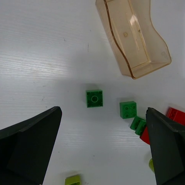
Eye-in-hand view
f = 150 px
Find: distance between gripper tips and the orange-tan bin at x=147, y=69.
approximately 17.2 cm
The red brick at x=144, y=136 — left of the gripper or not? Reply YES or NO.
NO
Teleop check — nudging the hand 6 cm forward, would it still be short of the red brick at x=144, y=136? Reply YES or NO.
NO
